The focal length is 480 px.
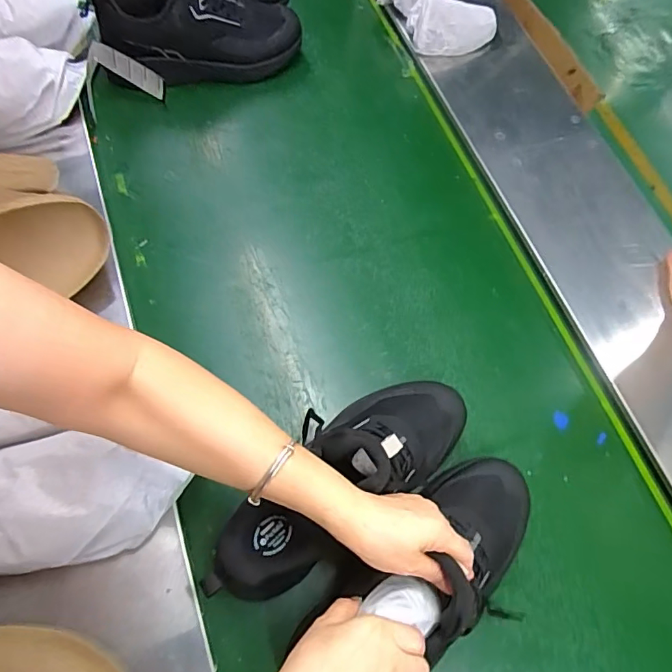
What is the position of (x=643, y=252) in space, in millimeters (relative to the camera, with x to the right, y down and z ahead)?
(469, -127, 713)

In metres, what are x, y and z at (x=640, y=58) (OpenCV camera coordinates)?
(1.287, -1.172, 1.982)

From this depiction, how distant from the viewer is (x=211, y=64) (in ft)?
2.574

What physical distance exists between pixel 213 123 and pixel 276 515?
0.622 m

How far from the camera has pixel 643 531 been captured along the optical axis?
0.570 m

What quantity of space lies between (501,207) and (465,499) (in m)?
0.462

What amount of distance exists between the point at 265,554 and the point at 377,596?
0.137 meters

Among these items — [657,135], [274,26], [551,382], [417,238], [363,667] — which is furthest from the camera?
[657,135]

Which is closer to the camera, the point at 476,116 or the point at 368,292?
the point at 368,292

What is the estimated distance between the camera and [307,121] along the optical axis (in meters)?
0.812

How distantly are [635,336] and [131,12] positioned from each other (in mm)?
864

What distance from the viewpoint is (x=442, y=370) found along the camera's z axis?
2.120ft

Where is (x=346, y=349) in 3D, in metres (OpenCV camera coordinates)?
(0.015, 0.018, 0.648)

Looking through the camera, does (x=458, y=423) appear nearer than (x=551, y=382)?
Yes

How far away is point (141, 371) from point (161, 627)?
30.4cm

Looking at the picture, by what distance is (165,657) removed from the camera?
475mm

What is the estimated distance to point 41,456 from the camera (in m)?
0.436

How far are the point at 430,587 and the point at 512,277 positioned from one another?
46.1 cm

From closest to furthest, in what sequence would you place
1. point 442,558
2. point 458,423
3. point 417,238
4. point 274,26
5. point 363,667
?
1. point 363,667
2. point 442,558
3. point 458,423
4. point 417,238
5. point 274,26

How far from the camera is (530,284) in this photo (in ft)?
2.310

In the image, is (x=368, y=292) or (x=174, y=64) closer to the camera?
(x=368, y=292)

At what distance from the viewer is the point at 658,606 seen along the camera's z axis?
0.537 m

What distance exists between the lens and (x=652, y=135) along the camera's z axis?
2.074m
